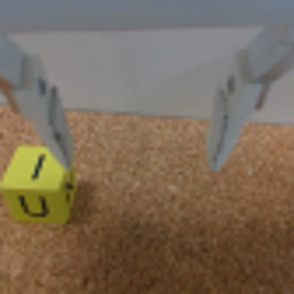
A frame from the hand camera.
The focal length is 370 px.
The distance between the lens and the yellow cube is 0.212 m.
